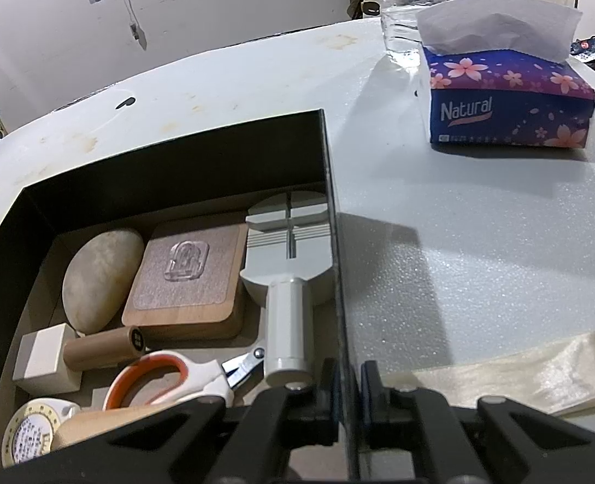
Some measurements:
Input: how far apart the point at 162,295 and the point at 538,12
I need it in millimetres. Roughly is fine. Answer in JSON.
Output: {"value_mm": 285}
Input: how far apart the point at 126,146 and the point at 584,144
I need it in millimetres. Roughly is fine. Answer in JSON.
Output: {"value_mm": 386}
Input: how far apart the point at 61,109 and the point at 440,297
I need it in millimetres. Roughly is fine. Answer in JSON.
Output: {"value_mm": 591}
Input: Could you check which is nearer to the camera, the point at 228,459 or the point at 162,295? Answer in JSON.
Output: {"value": "point at 228,459"}
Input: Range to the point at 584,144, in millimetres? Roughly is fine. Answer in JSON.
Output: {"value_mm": 224}
